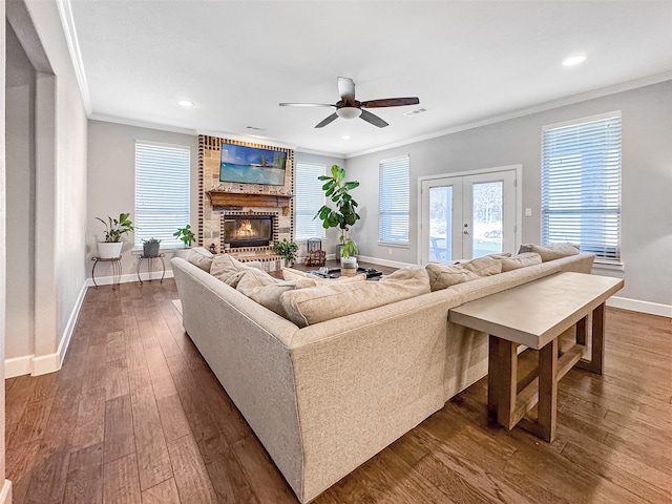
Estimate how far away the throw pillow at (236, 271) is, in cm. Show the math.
Edge pixels: (213, 258), (261, 270)
Actual span ≈ 35.6 cm
Span in the image = √((261 − 213)² + (270 − 258)²) = 49 px
Focal length ≈ 310 px
Depth = focal length × actual span / span in the image = 310 × 35.6 / 49 = 225.2 cm
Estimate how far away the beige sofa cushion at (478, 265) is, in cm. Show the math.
Edge pixels: (461, 266), (500, 258)
Actual span ≈ 28.6 cm
Span in the image = √((500 − 461)² + (266 − 258)²) = 40 px
Depth = focal length × actual span / span in the image = 310 × 28.6 / 40 = 221.7 cm
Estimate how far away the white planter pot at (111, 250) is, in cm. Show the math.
Edge pixels: (97, 250), (121, 250)
Actual span ≈ 36.7 cm
Span in the image = 121 − 97 = 24 px
Depth = focal length × actual span / span in the image = 310 × 36.7 / 24 = 474.0 cm
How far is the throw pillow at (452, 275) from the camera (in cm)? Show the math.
Edge pixels: (431, 289), (478, 276)
Actual span ≈ 29.8 cm
Span in the image = √((478 − 431)² + (289 − 276)²) = 49 px
Depth = focal length × actual span / span in the image = 310 × 29.8 / 49 = 188.5 cm
